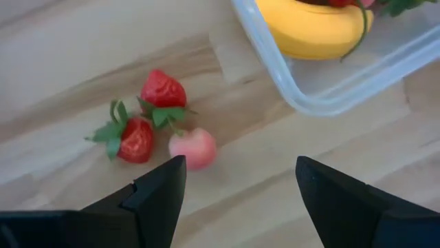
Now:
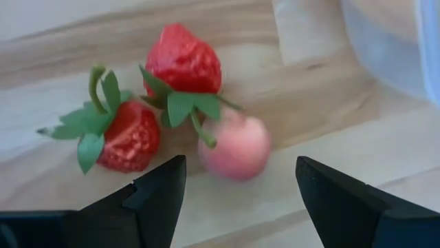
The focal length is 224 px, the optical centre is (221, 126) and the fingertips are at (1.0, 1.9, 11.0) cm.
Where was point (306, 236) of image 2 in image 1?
[265, 204]
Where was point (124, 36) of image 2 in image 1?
[126, 80]
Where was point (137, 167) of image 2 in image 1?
[140, 155]
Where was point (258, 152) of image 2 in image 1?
[206, 148]
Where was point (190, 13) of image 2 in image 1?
[165, 61]
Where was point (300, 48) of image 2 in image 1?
[236, 72]
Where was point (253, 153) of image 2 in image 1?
[203, 149]
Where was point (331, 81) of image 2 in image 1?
[260, 90]
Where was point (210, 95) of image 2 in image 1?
[178, 107]
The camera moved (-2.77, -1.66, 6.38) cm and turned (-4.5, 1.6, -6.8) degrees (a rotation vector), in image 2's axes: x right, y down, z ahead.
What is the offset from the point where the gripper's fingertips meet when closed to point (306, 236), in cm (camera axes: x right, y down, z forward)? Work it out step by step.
Same point in image 1: (265, 204)
Lens distortion: small
Corrected for the turn = (265, 204) rotated by (4.5, -1.6, 6.8) degrees = (249, 189)
Disparity in x = 249 - 306 = -57 px
Pixels from centre = 249 - 221 = 28 px
Depth = (focal length * move right - pixels from centre * move ahead) / disparity = (224 * (-2.77) - 28 * 6.38) / (-57) = (-620.48 - 178.64) / (-57) = -799.12 / (-57) = 14.0 cm
Right of the camera = (x - centre x) * depth / focal length = (306 - 221) * 14.0 / 224 = 5.3 cm
Down from the camera = (y - centre y) * depth / focal length = (236 - 126) * 14.0 / 224 = 6.9 cm
From the fingertips = (right, down, depth) - fingertips = (5.3, 6.9, 14.0) - (1.0, 1.9, 11.0) = (4.3, 5.0, 3.0) cm
Would closing now pinch that exact spot? no
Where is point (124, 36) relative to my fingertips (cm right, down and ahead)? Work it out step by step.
Same point in image 1: (126, 80)
Lens distortion: small, but the shift is too small to rely on once the turn is undone
Depth by eye ≈ 10.0 cm
Right of the camera = (x - centre x) * depth / focal length = (124 - 221) * 10.0 / 224 = -4.3 cm
Down from the camera = (y - centre y) * depth / focal length = (36 - 126) * 10.0 / 224 = -4.0 cm
From the fingertips = (right, down, depth) - fingertips = (-4.3, -4.0, 10.0) - (1.0, 1.9, 11.0) = (-5.3, -5.9, -1.0) cm
Would closing now pinch that exact spot? no
